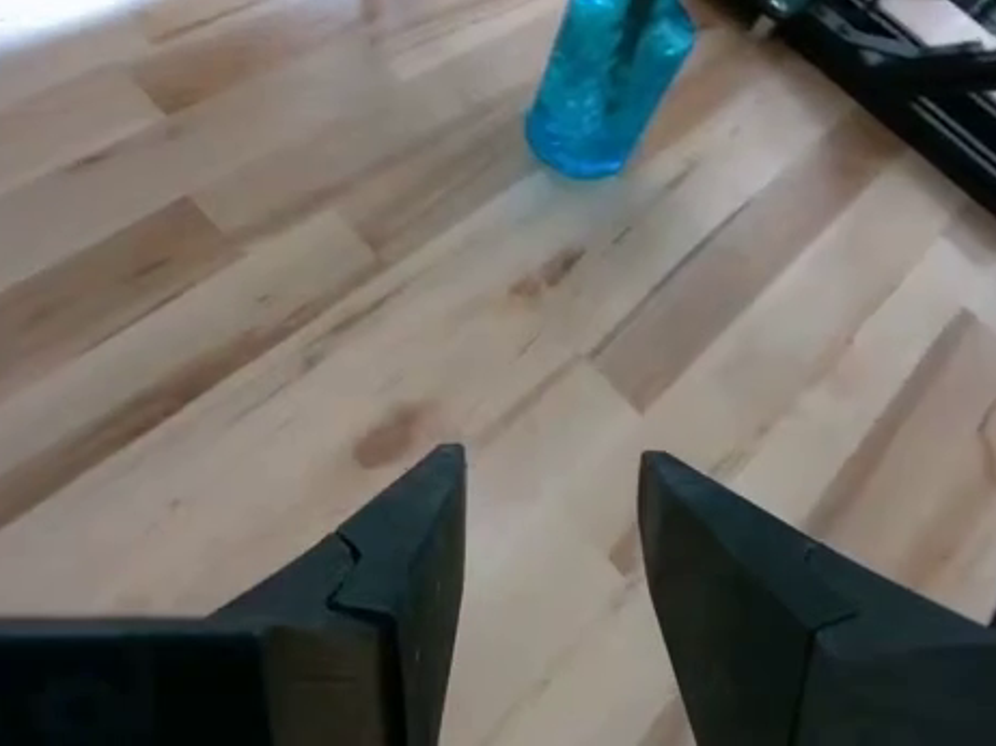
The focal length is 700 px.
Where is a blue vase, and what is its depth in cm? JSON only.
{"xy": [606, 78], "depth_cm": 34.0}
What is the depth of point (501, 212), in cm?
36.7
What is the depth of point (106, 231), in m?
0.309
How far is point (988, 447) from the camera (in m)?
0.380
